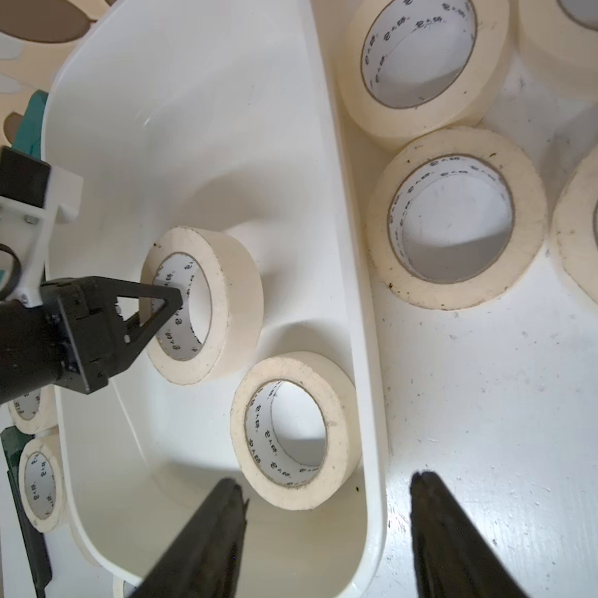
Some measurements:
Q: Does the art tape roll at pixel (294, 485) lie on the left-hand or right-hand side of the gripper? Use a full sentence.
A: From the hand's current position, the art tape roll at pixel (294, 485) is to the left.
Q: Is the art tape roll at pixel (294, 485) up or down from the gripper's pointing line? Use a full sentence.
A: In the gripper's frame, pointing straight at the art tape roll at pixel (294, 485) requires the gripper to move down.
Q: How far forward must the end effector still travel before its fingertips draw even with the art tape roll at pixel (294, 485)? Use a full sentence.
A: Only counting the approach direction, the art tape roll at pixel (294, 485) is forward of the fingertip plane by 4.9 inches.
